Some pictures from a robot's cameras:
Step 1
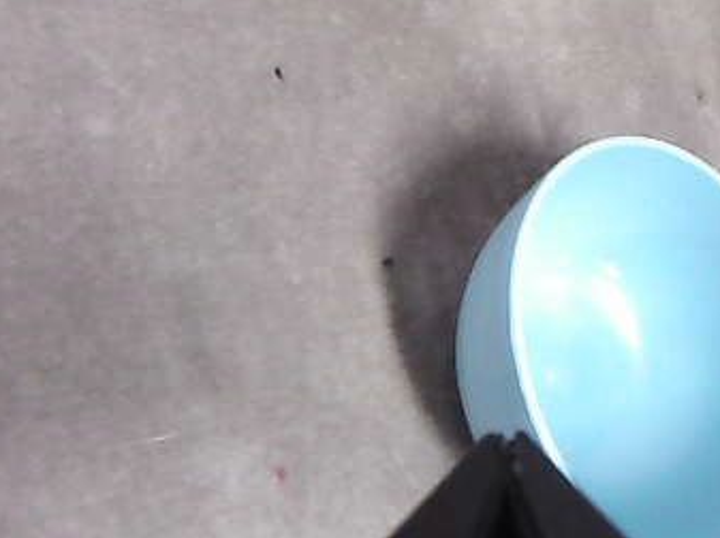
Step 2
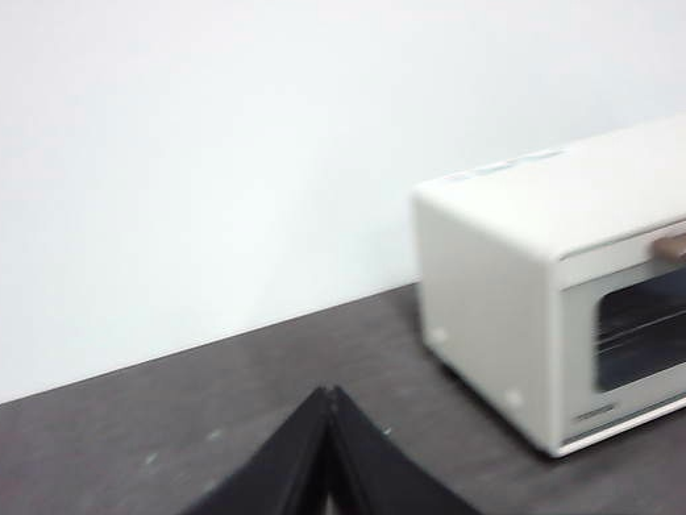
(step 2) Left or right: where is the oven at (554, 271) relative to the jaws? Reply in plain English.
For alignment with the oven at (554, 271), the direction of travel is right.
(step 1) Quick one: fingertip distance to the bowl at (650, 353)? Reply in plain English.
The bowl at (650, 353) lies roughly 20.4 centimetres from the fingertips.
